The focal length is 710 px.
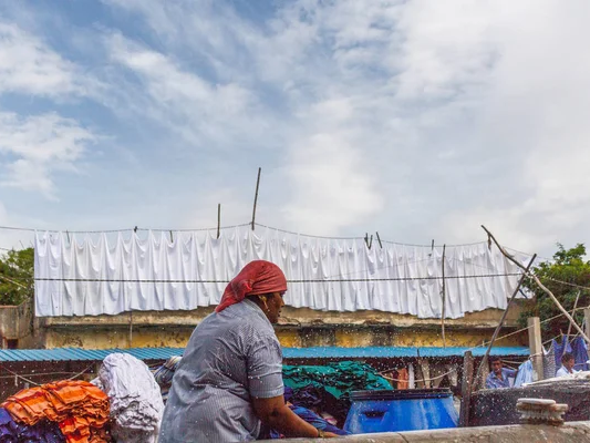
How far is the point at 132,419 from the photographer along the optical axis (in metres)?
5.90

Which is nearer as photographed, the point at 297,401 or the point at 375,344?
the point at 297,401

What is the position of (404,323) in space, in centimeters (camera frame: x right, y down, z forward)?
(364, 340, 2365)

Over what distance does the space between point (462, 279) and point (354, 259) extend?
13.1ft

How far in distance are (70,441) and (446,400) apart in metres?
3.22

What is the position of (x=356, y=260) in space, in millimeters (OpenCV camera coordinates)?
(2024, 1284, 23246)

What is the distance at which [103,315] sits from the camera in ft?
67.1

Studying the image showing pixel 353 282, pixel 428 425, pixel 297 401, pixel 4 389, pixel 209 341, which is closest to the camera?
pixel 209 341

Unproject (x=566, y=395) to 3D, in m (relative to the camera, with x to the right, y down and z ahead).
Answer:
(1.71, 1.10, 4.51)

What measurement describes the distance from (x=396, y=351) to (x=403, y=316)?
8.76 ft

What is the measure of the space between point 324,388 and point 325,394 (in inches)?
1.7

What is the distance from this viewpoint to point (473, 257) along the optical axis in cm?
2469

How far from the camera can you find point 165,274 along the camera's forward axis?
69.2 ft

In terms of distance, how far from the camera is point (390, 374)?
21.0 metres

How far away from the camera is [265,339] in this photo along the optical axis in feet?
9.35

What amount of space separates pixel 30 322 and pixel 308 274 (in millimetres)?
8487

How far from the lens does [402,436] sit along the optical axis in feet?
9.50

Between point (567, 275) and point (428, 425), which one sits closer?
point (428, 425)

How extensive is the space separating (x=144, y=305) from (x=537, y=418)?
1837cm

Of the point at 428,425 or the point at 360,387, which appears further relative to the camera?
the point at 360,387

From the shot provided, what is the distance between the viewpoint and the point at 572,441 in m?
3.31

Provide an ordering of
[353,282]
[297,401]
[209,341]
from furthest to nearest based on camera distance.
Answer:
[353,282]
[297,401]
[209,341]

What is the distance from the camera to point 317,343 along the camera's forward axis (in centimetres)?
2249
